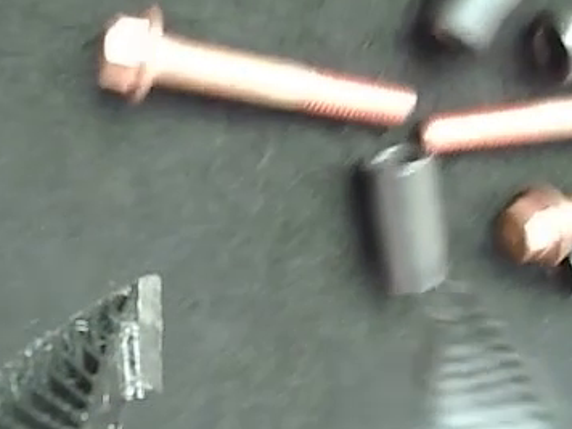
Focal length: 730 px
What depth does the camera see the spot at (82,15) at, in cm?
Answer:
15.0 centimetres
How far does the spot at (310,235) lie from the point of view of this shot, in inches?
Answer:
7.1 inches
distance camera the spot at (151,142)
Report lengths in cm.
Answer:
16.3 centimetres
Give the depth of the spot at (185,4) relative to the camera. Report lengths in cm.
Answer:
15.5 centimetres
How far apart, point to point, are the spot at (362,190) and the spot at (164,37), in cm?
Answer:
6.1 centimetres
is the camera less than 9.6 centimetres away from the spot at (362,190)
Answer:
No
